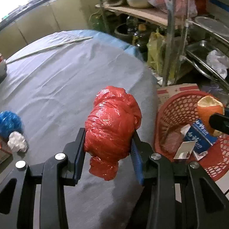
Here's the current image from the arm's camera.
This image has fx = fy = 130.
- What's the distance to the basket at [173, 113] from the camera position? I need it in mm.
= 343
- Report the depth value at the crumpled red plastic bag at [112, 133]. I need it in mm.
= 96
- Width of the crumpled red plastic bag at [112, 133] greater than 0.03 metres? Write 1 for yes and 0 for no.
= 1
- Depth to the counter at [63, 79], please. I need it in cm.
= 35.4
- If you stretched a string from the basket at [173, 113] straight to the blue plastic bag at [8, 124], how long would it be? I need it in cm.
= 43.1
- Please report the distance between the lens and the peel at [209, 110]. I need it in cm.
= 12.4
